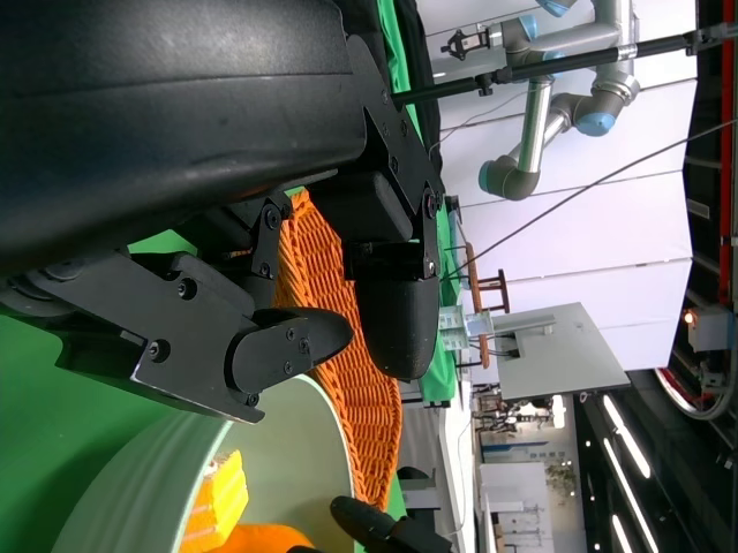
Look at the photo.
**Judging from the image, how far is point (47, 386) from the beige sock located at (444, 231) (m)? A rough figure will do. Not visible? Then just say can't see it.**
can't see it

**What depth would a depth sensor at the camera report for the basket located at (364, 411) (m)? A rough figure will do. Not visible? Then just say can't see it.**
0.5 metres

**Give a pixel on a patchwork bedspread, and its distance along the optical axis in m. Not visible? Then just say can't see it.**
can't see it

